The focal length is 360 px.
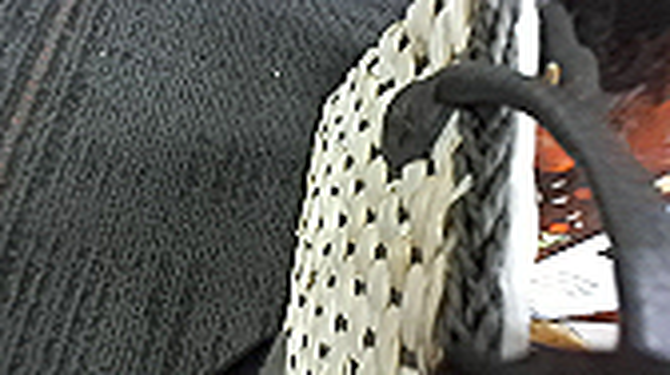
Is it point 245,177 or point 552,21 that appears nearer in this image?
point 552,21

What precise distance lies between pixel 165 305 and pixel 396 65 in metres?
0.188

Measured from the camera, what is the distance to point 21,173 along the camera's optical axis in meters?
0.202

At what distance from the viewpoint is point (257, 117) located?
25.0 centimetres

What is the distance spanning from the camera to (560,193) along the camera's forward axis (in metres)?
0.126

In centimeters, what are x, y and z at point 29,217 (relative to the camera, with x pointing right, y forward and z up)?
(-16.9, 20.0, -1.1)

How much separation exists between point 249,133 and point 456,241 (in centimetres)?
18.5

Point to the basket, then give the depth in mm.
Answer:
(368, 229), 150 mm

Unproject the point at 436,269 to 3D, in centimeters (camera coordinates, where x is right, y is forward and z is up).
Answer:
(2.9, 9.6, -1.9)

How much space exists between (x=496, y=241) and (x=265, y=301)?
6.98 inches

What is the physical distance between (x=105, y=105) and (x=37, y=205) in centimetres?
7.0

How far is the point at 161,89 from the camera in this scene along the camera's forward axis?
0.762ft

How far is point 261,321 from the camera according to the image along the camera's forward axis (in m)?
0.232

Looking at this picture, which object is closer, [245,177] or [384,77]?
[384,77]

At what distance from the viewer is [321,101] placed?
0.880ft

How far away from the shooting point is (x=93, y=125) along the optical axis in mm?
217

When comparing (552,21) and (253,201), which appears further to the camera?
(253,201)

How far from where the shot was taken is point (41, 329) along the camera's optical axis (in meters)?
0.195
